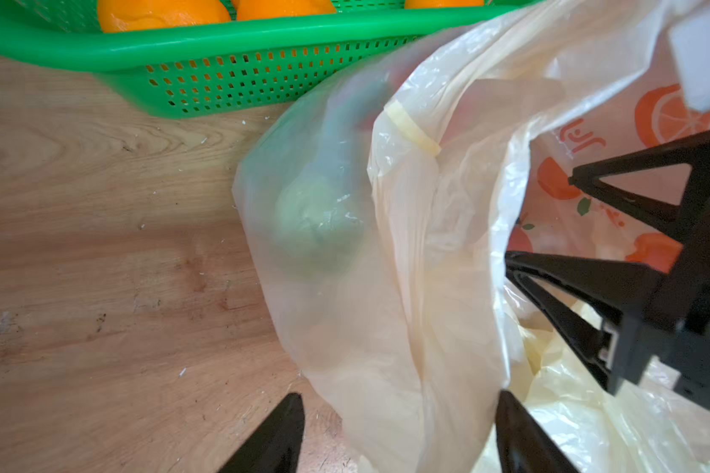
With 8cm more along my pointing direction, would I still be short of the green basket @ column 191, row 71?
Yes.

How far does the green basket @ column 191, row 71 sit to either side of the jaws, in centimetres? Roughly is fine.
From here, 12cm left.

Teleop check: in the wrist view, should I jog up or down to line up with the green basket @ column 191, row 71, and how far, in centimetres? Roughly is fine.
Nudge it 10cm up.

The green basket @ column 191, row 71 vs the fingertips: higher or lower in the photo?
The green basket @ column 191, row 71 is higher in the photo.

